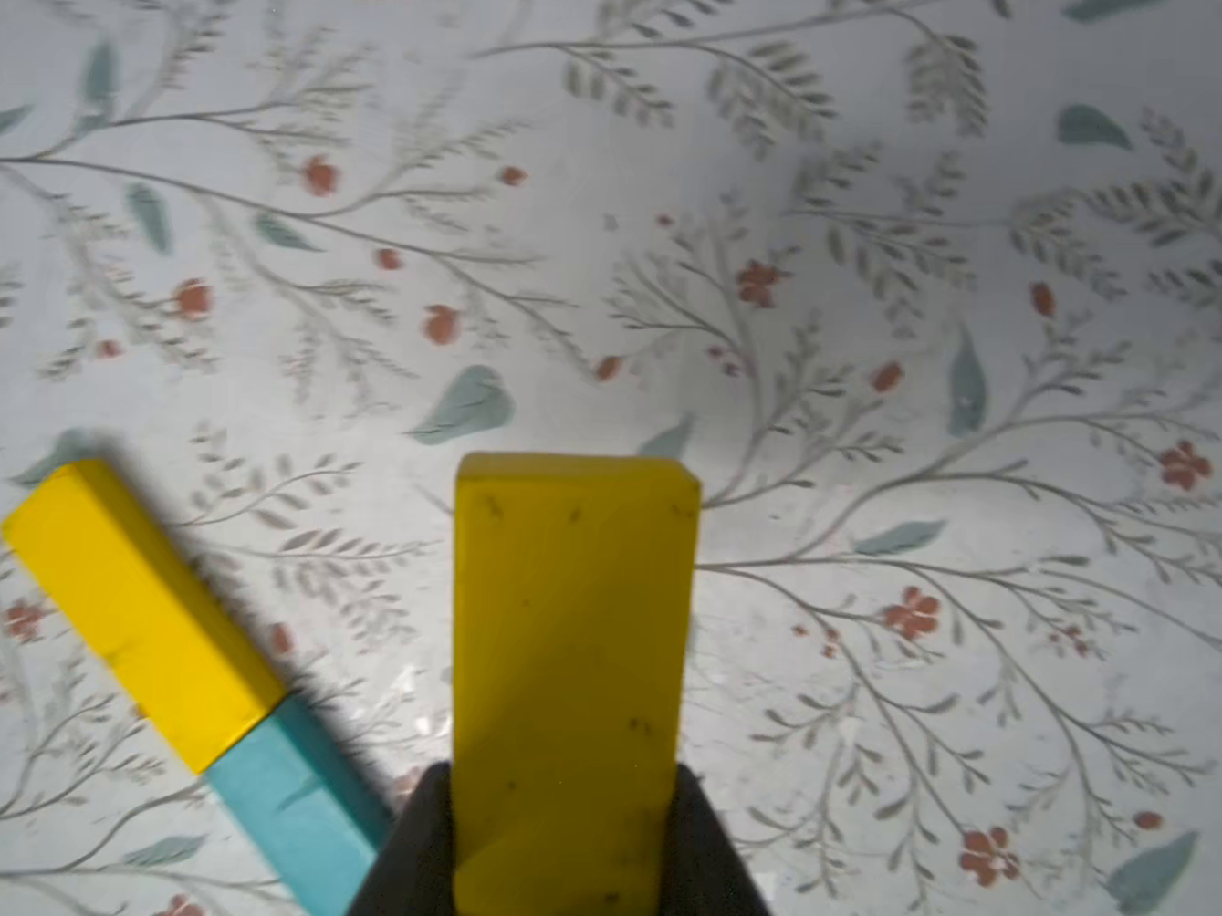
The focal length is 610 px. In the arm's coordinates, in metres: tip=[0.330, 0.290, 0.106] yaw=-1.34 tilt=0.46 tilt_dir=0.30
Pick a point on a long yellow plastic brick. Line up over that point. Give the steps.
Long yellow plastic brick: pixel (576, 531)
Where the gripper would land: (573, 802)
Offset right in the picture ≈ 0.001 m
Offset up in the picture ≈ 0.042 m
Picture right, in the arm's axes = (cos(yaw), sin(yaw)) = (cos(-1.34), sin(-1.34)) = (0.229, -0.973)
Picture up, in the arm's axes = (-sin(yaw), cos(yaw)) = (0.973, 0.229)
Move = offset right × picture right + offset up × picture up = 0.001 × (0.229, -0.973) + 0.042 × (0.973, 0.229) = (0.041, 0.009) m
New position = tip + move = (0.330, 0.290) + (0.041, 0.009) = (0.371, 0.299) m
Length of the move = √(0.041² + 0.009²) = 0.042 m
Lined up before the move (within 0.02 m)? 0.042 ≥ 0.02, so no
